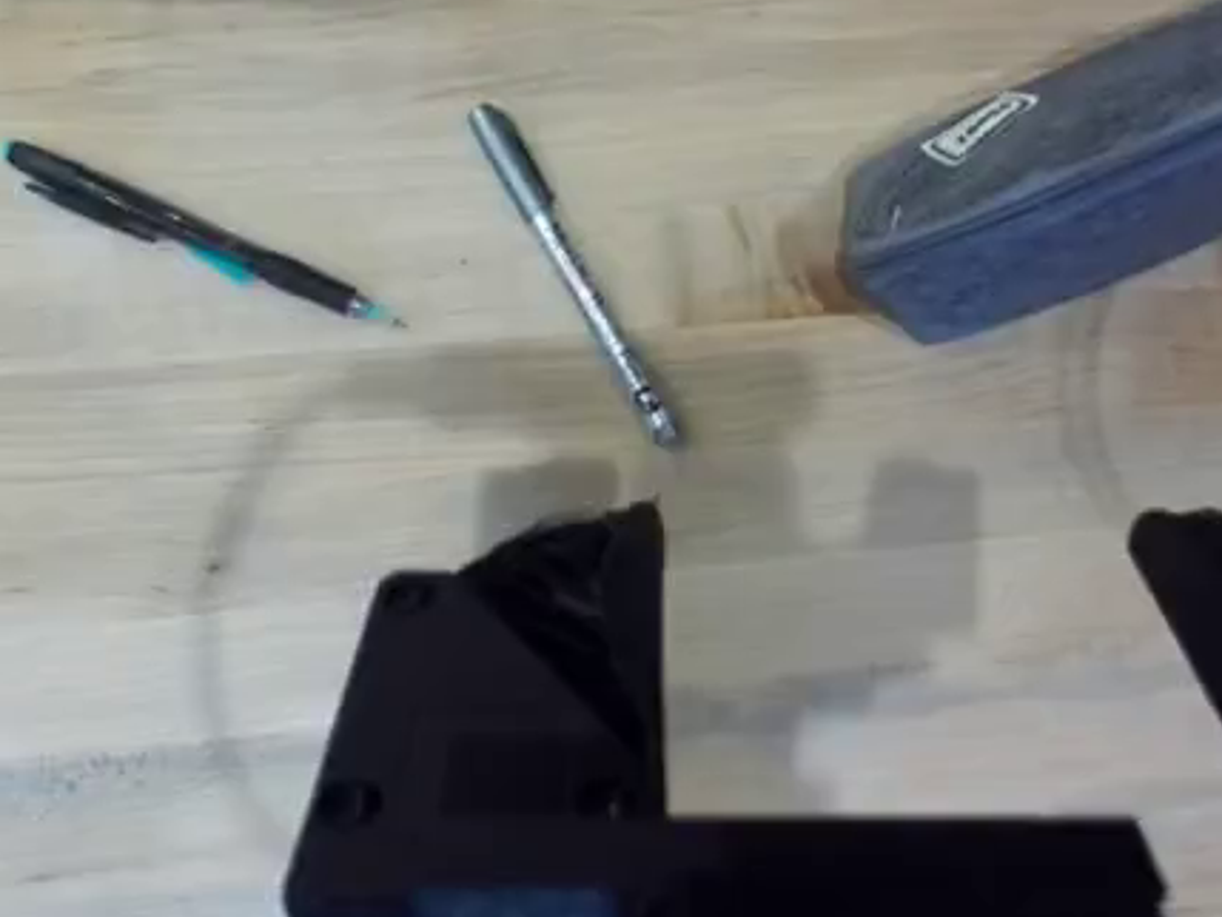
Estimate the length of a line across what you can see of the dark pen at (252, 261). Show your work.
Actual size ≈ 14.7 cm
Edge pixels: (2, 157), (399, 322)
Apparent size = √((399 − 2)² + (322 − 157)²) = 430 px
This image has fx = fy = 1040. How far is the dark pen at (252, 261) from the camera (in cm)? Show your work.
Distance from the camera = focal length × actual size / apparent size = 1040 × 14.7 / 430 = 35.6 cm
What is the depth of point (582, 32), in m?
0.39
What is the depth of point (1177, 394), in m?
0.42
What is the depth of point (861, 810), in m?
0.42
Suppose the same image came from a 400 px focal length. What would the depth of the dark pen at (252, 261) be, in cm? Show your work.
Distance from the camera = focal length × actual size / apparent size = 400 × 14.7 / 430 = 13.7 cm
